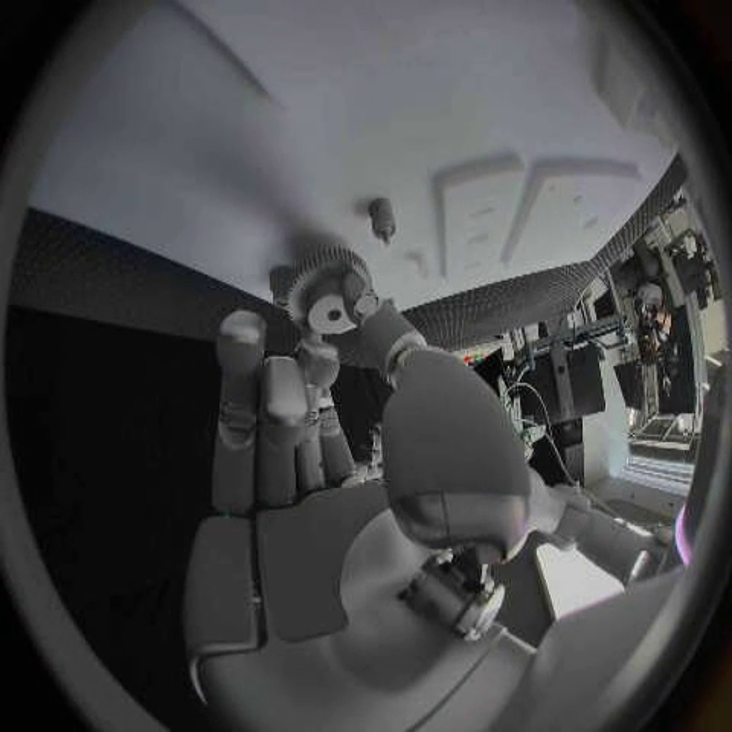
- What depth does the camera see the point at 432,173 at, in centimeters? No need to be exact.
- roughly 9 cm
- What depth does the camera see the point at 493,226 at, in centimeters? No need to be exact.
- roughly 12 cm
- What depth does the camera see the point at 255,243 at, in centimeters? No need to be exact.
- roughly 11 cm
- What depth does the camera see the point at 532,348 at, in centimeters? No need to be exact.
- roughly 86 cm
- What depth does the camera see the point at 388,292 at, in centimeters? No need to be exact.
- roughly 21 cm
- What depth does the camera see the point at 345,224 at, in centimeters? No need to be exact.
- roughly 12 cm
